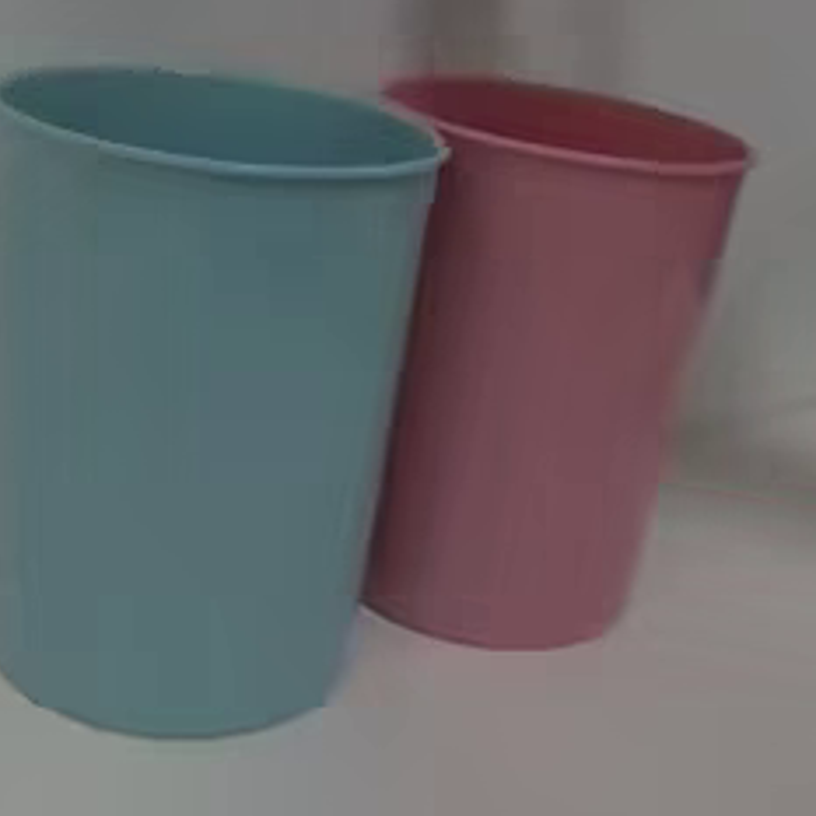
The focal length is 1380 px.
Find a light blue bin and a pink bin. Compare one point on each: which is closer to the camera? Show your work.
Light blue bin: pixel (201, 348), depth ≈ 43.6 cm
Pink bin: pixel (562, 285), depth ≈ 51.3 cm
Compare the depths: 43.6 < 51.3
Closer: light blue bin
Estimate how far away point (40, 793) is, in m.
0.46
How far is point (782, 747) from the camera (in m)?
0.54
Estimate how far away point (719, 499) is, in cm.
76.7
